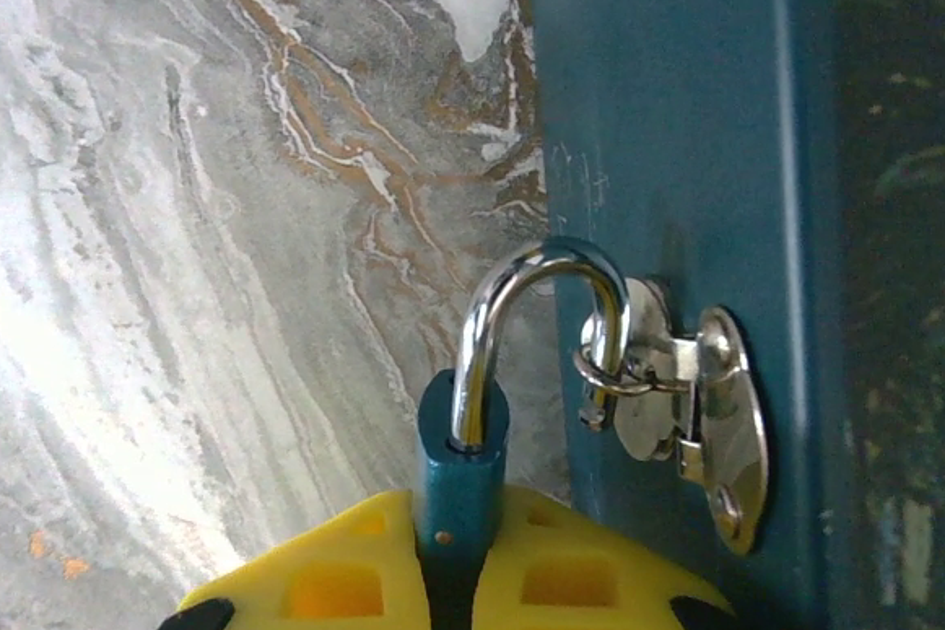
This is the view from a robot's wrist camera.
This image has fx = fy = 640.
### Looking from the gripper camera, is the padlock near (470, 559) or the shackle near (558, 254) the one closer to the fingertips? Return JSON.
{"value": "padlock"}

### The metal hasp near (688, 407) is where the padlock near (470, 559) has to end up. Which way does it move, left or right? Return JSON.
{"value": "right"}

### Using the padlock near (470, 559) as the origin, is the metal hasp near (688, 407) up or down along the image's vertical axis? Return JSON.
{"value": "up"}

